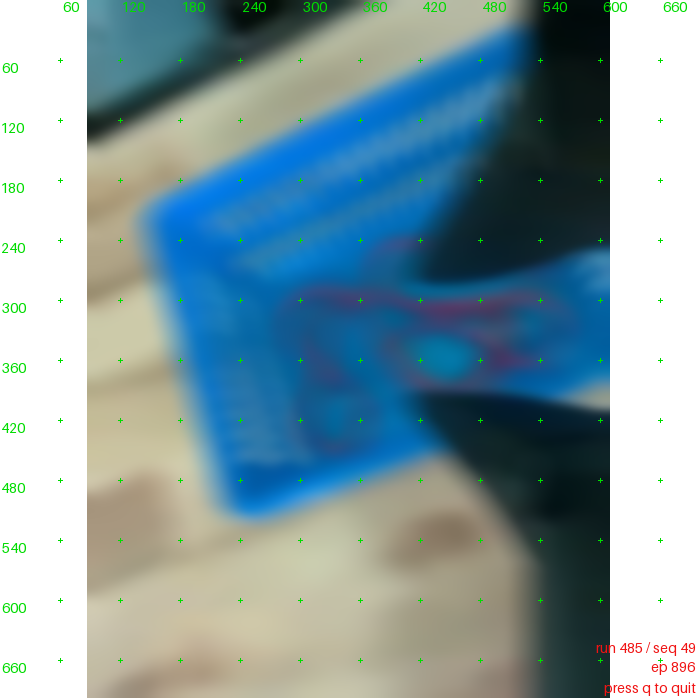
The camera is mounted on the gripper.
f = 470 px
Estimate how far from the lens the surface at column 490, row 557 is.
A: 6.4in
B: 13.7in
A
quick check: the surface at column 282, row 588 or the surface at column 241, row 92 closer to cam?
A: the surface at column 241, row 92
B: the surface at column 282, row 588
B
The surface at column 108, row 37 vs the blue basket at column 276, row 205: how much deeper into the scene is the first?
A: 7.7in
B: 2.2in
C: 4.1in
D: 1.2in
C
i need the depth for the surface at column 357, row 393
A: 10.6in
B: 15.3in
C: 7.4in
C
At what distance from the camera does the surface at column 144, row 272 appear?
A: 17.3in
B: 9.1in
B
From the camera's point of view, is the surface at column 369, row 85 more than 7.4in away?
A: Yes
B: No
A
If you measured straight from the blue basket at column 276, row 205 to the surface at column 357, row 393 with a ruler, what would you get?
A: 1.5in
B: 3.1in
B
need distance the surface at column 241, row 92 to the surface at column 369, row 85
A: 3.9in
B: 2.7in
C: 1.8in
B
